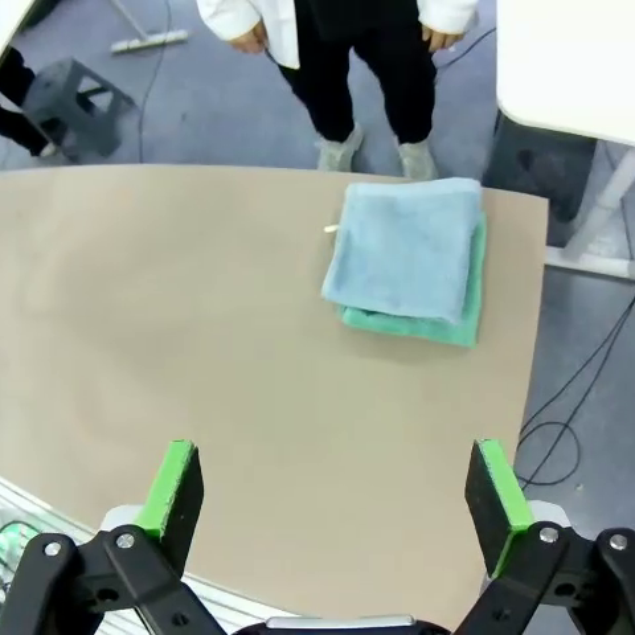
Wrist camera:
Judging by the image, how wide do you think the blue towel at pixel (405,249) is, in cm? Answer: 16.9 cm
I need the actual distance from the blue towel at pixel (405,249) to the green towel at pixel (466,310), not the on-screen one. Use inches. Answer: 4.2 in
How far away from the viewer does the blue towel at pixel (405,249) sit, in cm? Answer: 58.3 cm
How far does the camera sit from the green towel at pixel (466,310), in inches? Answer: 22.0 in
